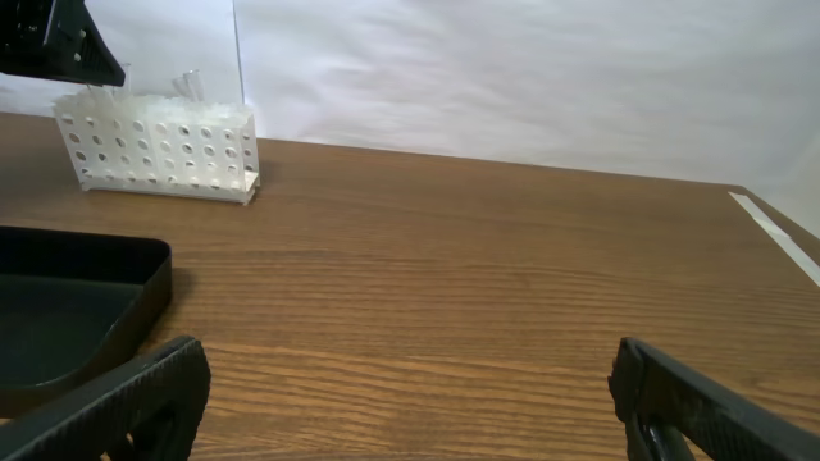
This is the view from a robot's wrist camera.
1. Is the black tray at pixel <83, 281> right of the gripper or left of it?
left
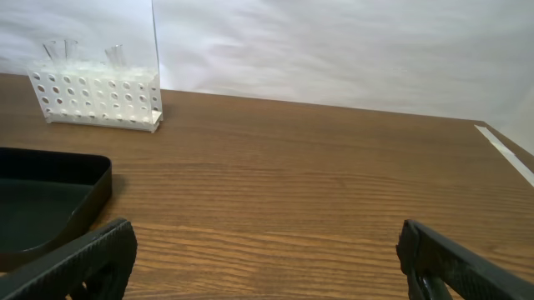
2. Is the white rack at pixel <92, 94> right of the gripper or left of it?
left
